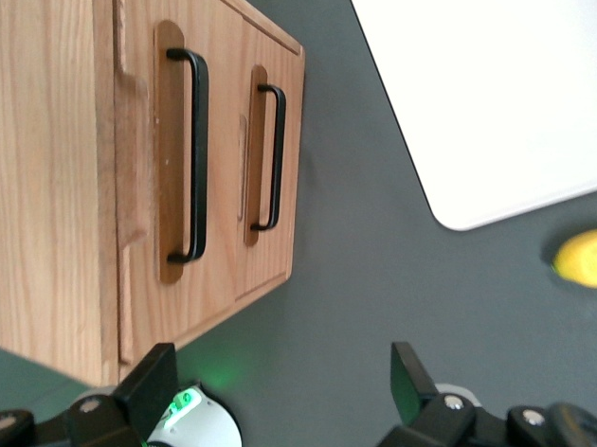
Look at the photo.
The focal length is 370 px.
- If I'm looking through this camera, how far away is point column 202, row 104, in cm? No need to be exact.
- About 29 cm.
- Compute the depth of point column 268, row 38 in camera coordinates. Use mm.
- I'd say 408 mm.
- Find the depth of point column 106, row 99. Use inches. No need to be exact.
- It's 9 in away.
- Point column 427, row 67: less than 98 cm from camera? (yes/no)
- Yes.
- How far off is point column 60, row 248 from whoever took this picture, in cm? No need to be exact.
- It's about 27 cm away.
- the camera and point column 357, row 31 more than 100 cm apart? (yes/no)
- No.
